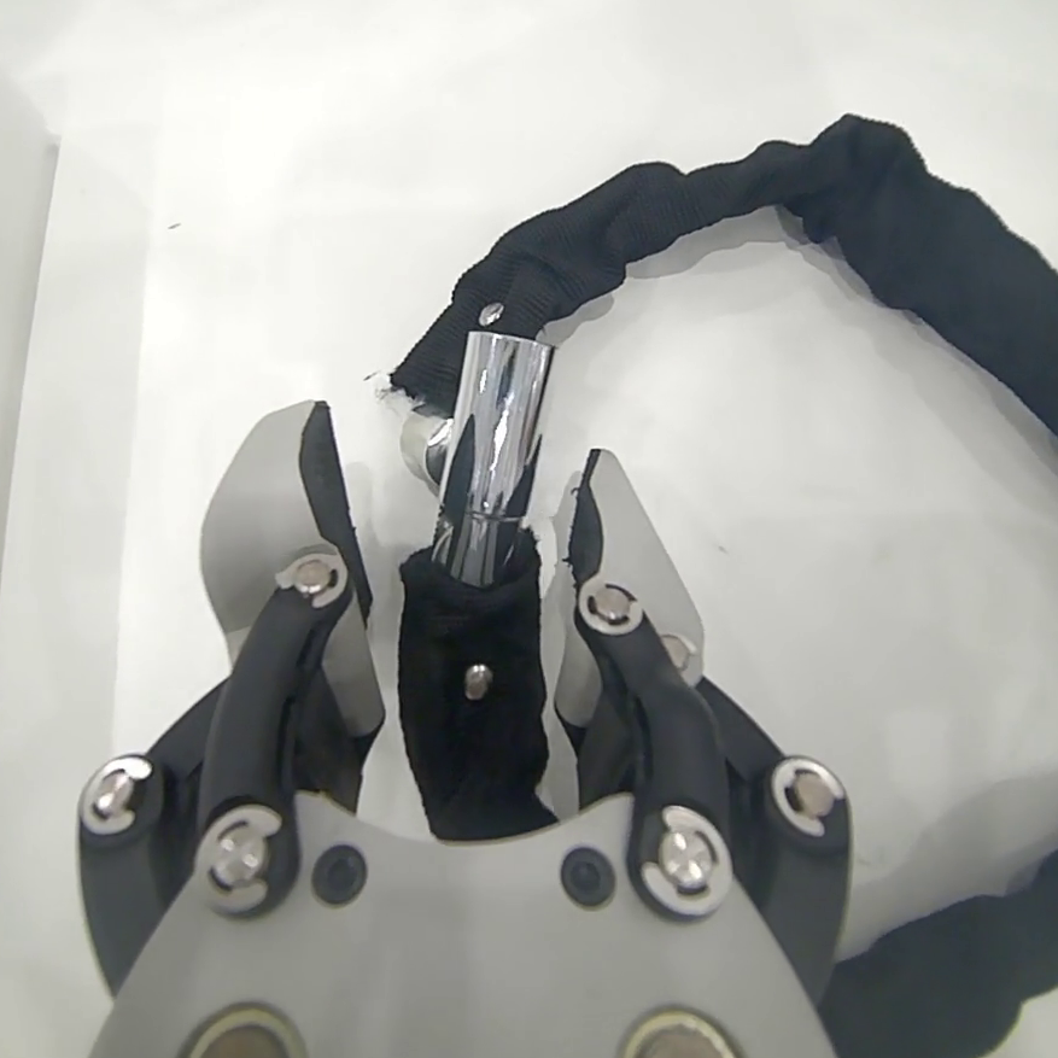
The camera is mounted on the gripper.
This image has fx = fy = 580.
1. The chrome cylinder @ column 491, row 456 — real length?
Estimated 2 inches.
